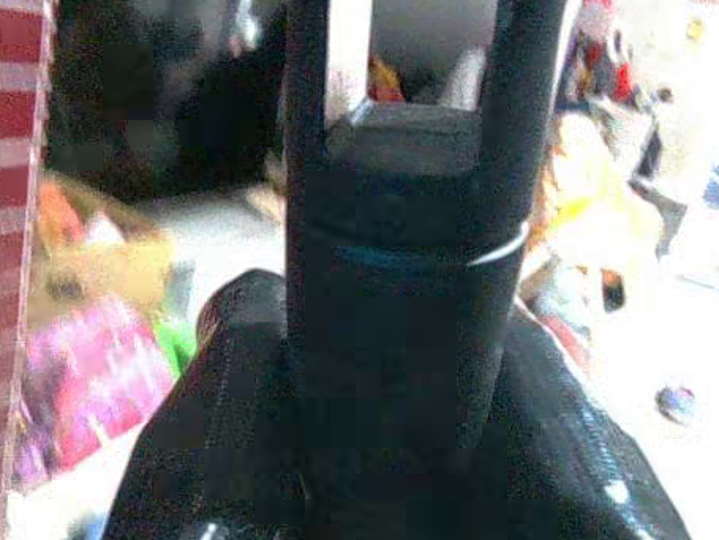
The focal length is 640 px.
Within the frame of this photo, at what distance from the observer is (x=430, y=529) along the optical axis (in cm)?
7.2

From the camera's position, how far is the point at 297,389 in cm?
6.7

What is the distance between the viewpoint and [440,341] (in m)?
0.059

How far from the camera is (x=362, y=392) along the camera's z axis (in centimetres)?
6.1

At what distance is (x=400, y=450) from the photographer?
2.55 inches

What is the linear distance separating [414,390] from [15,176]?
42.5 cm

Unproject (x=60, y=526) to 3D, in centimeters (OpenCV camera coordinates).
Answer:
(-34.9, 30.0, 72.6)

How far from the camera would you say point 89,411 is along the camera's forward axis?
741 mm

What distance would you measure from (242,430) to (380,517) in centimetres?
1.9

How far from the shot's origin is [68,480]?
0.727 m

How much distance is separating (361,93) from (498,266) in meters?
0.022

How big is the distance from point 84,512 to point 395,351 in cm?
82.9

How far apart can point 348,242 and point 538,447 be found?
2.6 cm

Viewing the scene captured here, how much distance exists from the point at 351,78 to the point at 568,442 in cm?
4.0

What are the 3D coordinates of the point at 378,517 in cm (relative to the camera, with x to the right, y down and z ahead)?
(0.2, 2.7, 7.0)

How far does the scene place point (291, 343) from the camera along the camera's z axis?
0.064 metres

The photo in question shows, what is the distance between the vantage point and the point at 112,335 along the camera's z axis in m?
0.794

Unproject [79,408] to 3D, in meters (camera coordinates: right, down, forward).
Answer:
(-0.329, 0.162, 0.732)
